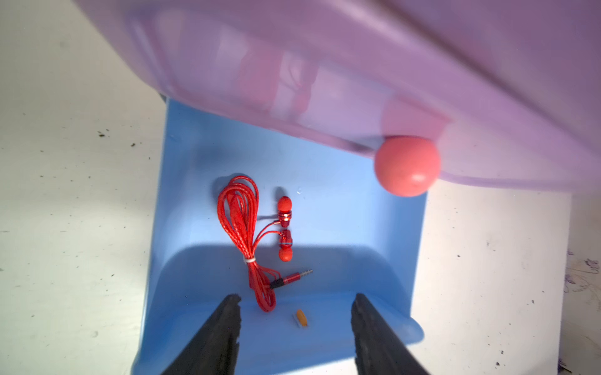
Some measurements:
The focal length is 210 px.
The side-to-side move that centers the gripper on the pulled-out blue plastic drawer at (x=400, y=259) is 0.097 metres right.
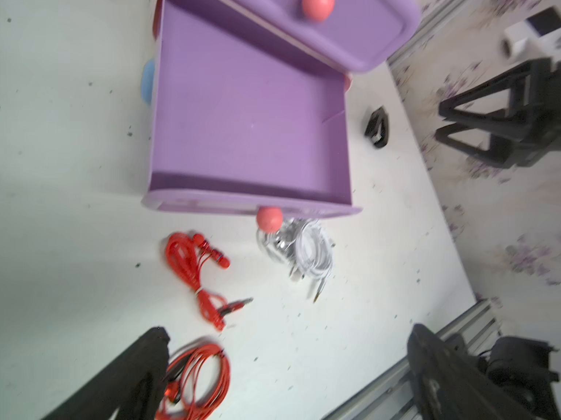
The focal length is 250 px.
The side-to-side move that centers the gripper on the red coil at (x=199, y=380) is 0.080 metres left.
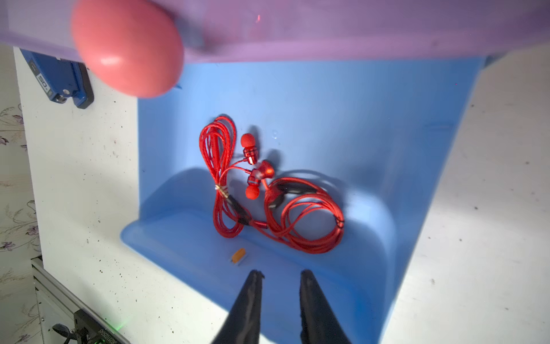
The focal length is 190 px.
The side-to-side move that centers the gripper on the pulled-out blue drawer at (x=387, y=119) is 0.070 metres right.
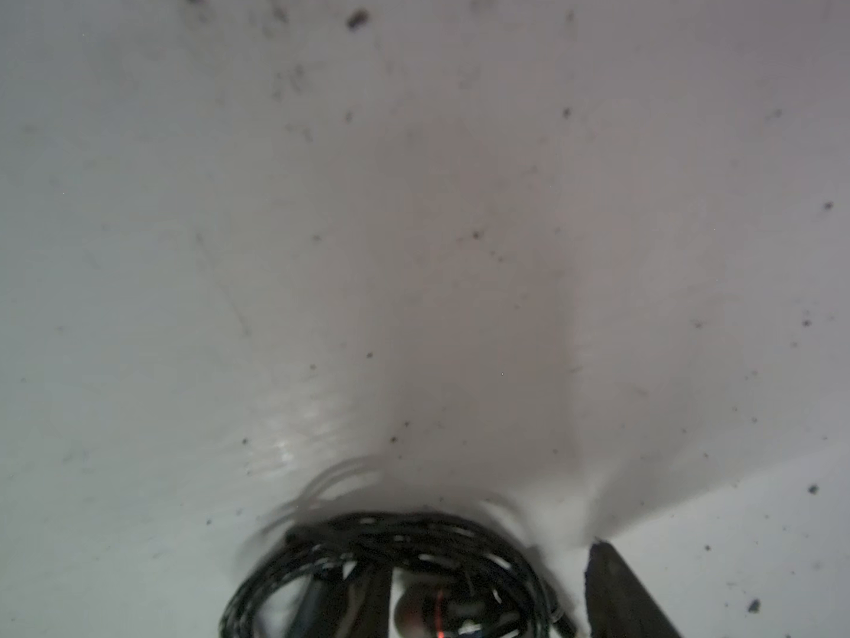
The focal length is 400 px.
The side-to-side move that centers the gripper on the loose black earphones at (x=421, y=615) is 0.015 metres left.
